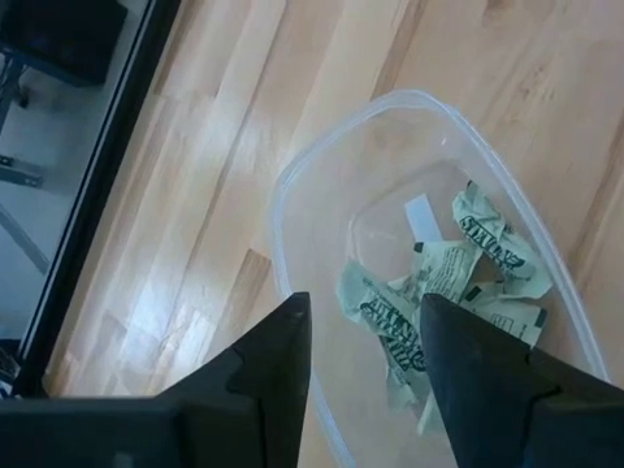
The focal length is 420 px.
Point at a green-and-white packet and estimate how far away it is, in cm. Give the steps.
Pixel: (482, 222)
Edges: (467, 188), (531, 297)
Size in pixels = sqrt((531 - 467)^2 + (297 - 188)^2) = 126 px
True size: about 5.1 cm
Depth = focal length * true size / size in pixels = 420 * 5.1 / 126 = 17.0 cm
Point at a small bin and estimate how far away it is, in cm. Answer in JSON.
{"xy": [404, 151], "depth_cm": 20.6}
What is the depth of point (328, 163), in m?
0.23
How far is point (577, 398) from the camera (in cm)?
5.7
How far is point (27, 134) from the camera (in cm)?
263.1
